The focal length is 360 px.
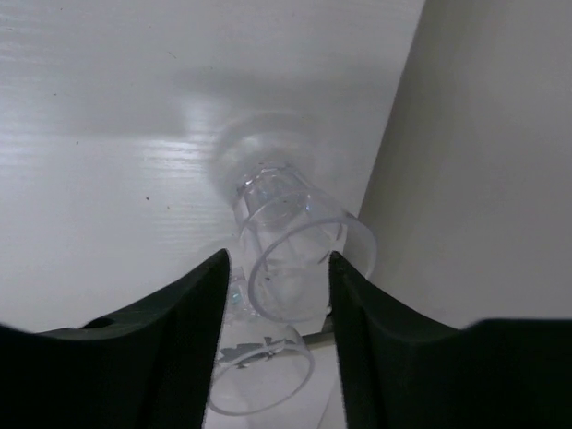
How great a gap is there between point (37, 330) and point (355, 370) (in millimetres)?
218

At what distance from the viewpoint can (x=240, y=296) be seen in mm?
254

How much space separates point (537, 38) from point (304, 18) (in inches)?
4.16

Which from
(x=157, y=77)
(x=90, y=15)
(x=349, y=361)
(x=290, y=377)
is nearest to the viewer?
(x=349, y=361)

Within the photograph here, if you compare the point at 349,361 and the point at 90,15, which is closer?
the point at 349,361

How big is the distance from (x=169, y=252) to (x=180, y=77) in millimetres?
103

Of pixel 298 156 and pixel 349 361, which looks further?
pixel 298 156

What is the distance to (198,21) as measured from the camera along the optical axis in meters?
0.154

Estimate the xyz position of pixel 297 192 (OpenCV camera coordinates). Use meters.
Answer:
(0.006, -0.012, 0.195)

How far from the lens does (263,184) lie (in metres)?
0.197

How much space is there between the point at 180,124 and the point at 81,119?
4.3 cm

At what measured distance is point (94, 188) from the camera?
0.182 m

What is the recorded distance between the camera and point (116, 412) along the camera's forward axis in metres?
0.062

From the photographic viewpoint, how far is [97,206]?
187 mm

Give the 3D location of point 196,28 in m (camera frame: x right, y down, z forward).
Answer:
(-0.039, -0.081, 0.155)

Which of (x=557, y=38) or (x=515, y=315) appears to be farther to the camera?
(x=515, y=315)

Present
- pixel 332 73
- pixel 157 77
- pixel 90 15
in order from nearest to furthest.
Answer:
pixel 90 15, pixel 157 77, pixel 332 73

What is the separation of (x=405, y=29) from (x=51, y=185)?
0.638 feet

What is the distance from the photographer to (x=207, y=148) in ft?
0.621

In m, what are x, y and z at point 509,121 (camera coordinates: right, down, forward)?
(0.110, -0.046, 0.174)

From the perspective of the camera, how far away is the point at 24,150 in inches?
6.35

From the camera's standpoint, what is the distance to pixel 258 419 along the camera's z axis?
372 millimetres

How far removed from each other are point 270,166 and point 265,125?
0.026 meters
